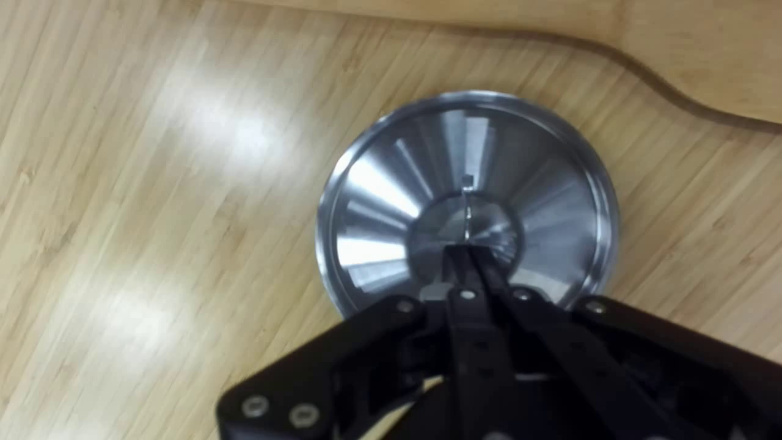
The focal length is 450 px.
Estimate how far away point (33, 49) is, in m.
0.187
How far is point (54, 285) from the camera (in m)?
0.220
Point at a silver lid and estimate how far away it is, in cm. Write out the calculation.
Pixel: (471, 170)
Opposite edges: (319, 206), (614, 195)
Span in pixels = sqrt((614 - 319)^2 + (206 - 195)^2) = 295 px
Real span ≈ 12.4 cm
Depth = focal length * real span / span in pixels = 450 * 12.4 / 295 = 18.9 cm
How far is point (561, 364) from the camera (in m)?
0.092
